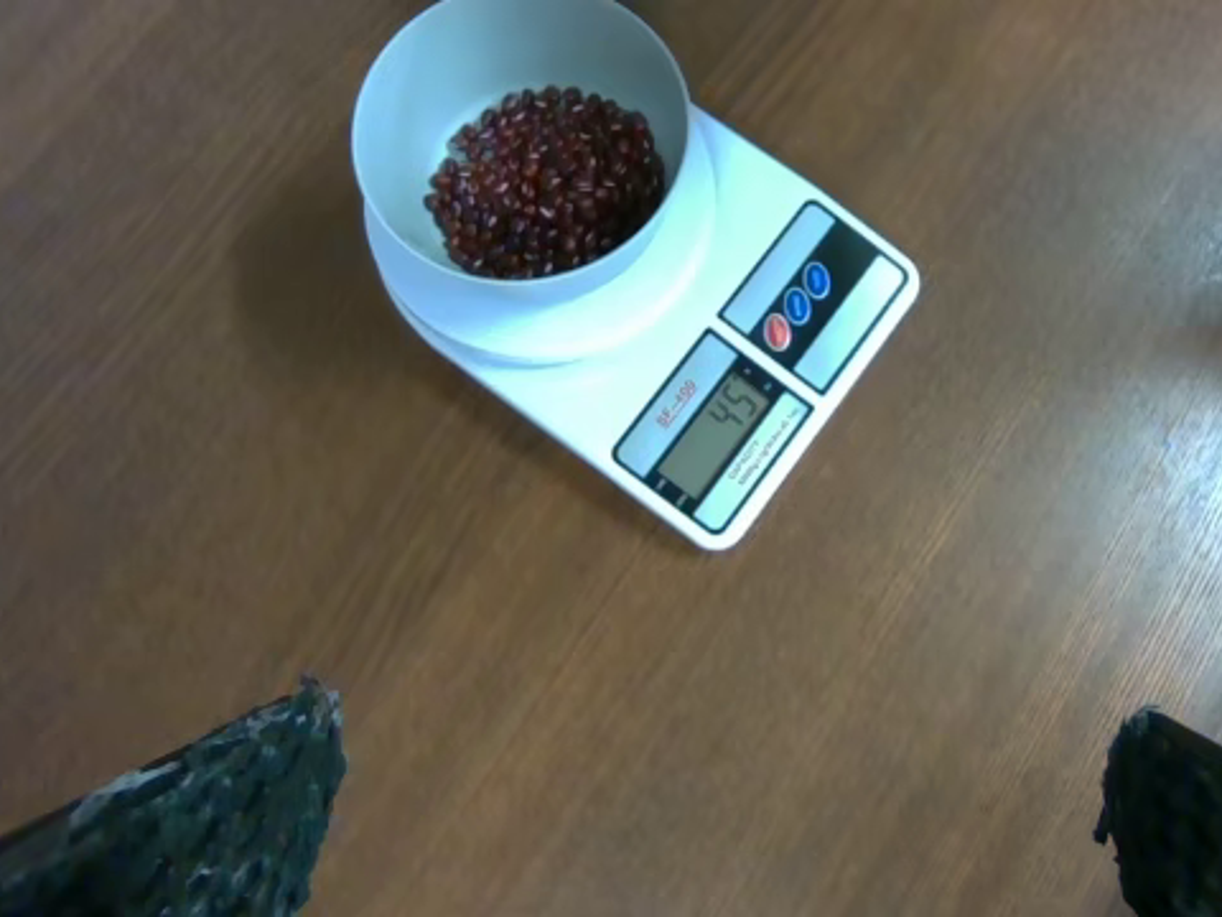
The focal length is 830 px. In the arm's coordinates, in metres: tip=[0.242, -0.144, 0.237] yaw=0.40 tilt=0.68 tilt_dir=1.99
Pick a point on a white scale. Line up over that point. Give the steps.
White scale: pixel (688, 370)
Spot straight below the gripper: (739, 675)
Error right in the picture ≈ -0.023 m
Error up in the picture ≈ 0.124 m
Picture right, in the arm's axes = (cos(yaw), sin(yaw)) = (cos(0.40), sin(0.40)) = (0.921, 0.389)
Picture up, in the arm's axes = (-sin(yaw), cos(yaw)) = (-0.389, 0.921)
Move = error right · picture right + error up · picture up = -0.023 · (0.921, 0.389) + 0.124 · (-0.389, 0.921) = (-0.069, 0.105) m
Goal = tip + move = (0.242, -0.144) + (-0.069, 0.105) = (0.173, -0.039) m
Distance to move = √((-0.069)² + 0.105²) = 0.126 m
Already lined up (within 0.02 m)? 0.126 ≥ 0.02, so no
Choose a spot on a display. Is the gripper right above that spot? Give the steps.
Display: pixel (716, 434)
Spot straight below the gripper: (739, 675)
Error right in the picture ≈ -0.011 m
Error up in the picture ≈ 0.097 m
Picture right, in the arm's axes = (cos(yaw), sin(yaw)) = (cos(0.40), sin(0.40)) = (0.921, 0.389)
Picture up, in the arm's axes = (-sin(yaw), cos(yaw)) = (-0.389, 0.921)
Move = error right · picture right + error up · picture up = -0.011 · (0.921, 0.389) + 0.097 · (-0.389, 0.921) = (-0.048, 0.085) m
Goal = tip + move = (0.242, -0.144) + (-0.048, 0.085) = (0.194, -0.059) m
Distance to move = √((-0.048)² + 0.085²) = 0.098 m
Lined up (within 0.02 m)? 0.098 ≥ 0.02, so no
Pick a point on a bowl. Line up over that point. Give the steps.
Bowl: pixel (484, 49)
Spot straight below the gripper: (739, 675)
Error right in the picture ≈ -0.103 m
Error up in the picture ≈ 0.238 m
Picture right, in the arm's axes = (cos(yaw), sin(yaw)) = (cos(0.40), sin(0.40)) = (0.921, 0.389)
Picture up, in the arm's axes = (-sin(yaw), cos(yaw)) = (-0.389, 0.921)
Move = error right · picture right + error up · picture up = -0.103 · (0.921, 0.389) + 0.238 · (-0.389, 0.921) = (-0.187, 0.179) m
Goal = tip + move = (0.242, -0.144) + (-0.187, 0.179) = (0.055, 0.035) m
Distance to move = √((-0.187)² + 0.179²) = 0.259 m
Already lined up (within 0.02 m)? 0.259 ≥ 0.02, so no
